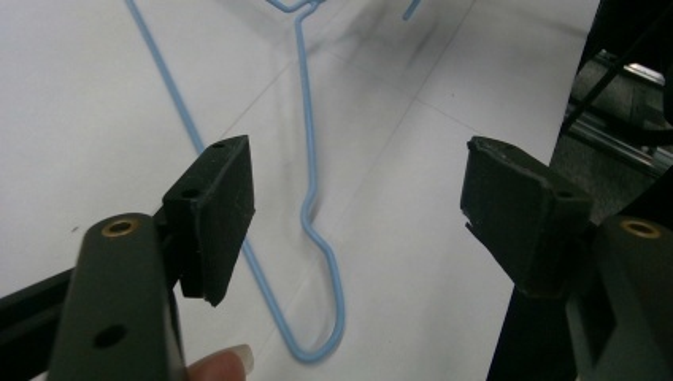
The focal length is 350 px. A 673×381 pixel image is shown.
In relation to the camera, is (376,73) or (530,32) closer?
(376,73)

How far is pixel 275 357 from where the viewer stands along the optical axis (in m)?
0.171

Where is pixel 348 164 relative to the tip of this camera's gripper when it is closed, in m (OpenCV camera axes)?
(0.003, -0.013, 0.117)

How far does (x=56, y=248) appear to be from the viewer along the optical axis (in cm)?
17.8

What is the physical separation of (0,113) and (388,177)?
0.240 m

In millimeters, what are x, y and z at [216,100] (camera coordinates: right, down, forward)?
(-81, -61, 232)

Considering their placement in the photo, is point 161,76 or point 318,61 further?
point 318,61

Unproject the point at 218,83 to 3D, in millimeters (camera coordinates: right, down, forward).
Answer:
(-82, -75, 238)

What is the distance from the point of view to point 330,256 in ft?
0.645

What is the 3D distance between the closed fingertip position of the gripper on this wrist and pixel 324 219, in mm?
102

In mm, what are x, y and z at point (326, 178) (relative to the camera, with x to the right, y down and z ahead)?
(-7, -8, 218)

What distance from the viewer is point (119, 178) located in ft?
0.655

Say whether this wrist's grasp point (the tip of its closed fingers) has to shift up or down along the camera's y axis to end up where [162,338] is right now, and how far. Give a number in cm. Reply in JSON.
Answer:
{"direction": "down", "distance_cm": 2.6}

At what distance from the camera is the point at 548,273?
82 millimetres

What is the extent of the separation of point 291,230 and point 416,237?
76 mm

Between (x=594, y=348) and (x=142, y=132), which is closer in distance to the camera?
(x=594, y=348)

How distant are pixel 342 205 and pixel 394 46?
14.8 cm

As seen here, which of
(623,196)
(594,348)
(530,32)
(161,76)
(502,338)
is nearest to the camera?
(594,348)

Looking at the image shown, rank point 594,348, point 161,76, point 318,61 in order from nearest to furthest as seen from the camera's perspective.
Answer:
1. point 594,348
2. point 161,76
3. point 318,61

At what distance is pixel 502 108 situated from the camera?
0.869 ft

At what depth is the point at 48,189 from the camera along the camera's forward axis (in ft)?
0.626

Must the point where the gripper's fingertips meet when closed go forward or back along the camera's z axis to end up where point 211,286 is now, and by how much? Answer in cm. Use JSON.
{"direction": "back", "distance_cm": 2.5}

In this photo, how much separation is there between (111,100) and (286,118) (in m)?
0.113

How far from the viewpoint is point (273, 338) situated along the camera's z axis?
0.174 metres

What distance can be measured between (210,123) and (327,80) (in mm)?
89

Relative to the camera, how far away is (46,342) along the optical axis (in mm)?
62

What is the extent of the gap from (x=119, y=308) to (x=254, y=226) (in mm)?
145
